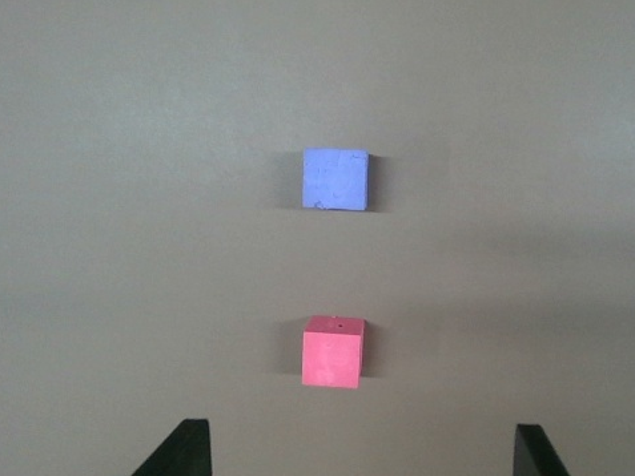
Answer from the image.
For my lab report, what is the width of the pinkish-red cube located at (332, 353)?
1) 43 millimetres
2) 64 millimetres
2)
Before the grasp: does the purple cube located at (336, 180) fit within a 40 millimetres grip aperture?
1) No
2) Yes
1)
